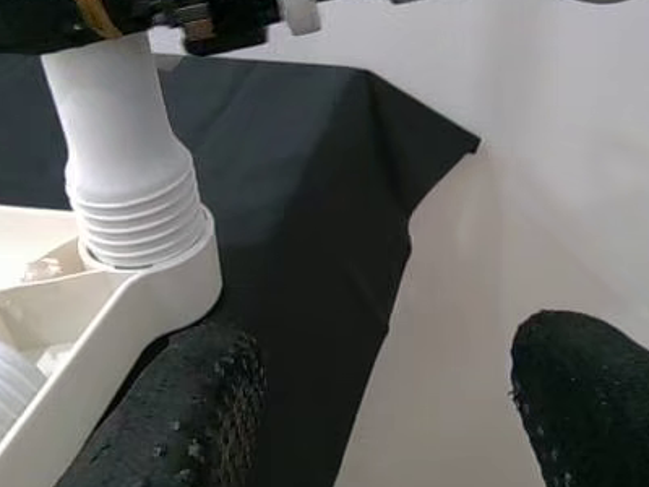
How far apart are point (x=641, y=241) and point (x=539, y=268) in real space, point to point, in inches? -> 3.6 inches
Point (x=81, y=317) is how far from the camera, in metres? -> 0.274 metres
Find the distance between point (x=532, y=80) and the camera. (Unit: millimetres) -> 512 millimetres
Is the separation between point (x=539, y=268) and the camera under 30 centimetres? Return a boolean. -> false
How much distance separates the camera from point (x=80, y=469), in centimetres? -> 6.5 centimetres
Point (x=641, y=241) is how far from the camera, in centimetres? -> 56.5 centimetres
